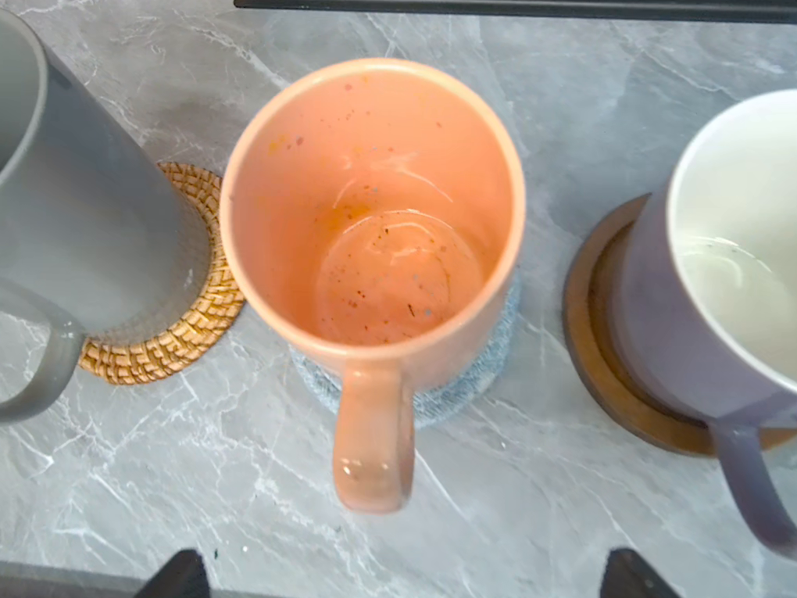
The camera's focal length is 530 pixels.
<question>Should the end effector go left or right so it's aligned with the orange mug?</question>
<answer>left</answer>
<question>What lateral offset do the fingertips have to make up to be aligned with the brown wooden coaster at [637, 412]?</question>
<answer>right by 3.8 inches</answer>
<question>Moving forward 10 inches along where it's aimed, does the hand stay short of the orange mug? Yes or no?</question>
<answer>no</answer>
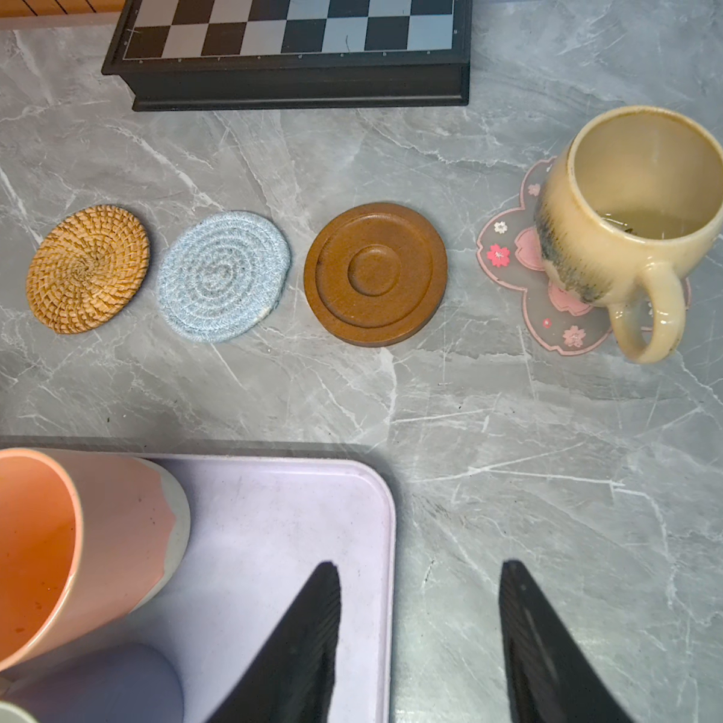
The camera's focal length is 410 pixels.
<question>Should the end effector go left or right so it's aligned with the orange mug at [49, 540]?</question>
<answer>left</answer>
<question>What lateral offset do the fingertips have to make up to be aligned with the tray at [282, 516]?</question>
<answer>left by 3.5 inches</answer>
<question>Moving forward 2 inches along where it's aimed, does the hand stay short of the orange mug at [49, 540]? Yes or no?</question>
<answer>yes</answer>
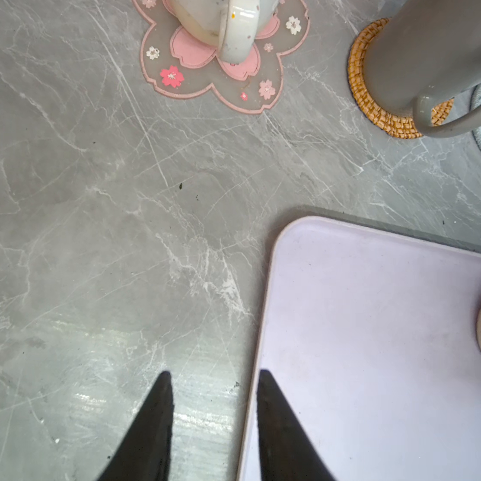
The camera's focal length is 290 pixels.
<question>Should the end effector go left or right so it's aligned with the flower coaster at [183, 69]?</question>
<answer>left</answer>
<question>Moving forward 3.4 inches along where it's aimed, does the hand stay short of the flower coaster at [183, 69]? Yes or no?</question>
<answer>yes</answer>
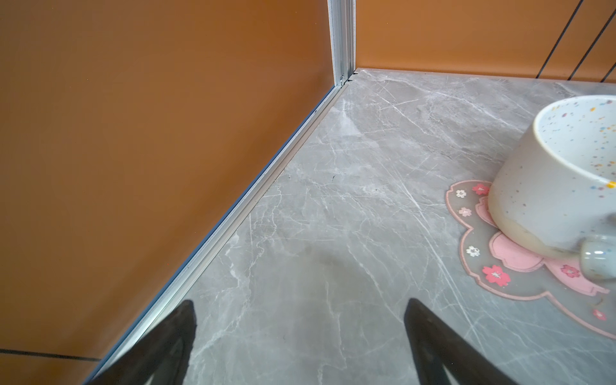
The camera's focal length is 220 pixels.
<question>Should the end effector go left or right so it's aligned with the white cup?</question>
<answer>right</answer>
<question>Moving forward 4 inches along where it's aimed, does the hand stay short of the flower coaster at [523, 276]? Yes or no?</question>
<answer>no</answer>
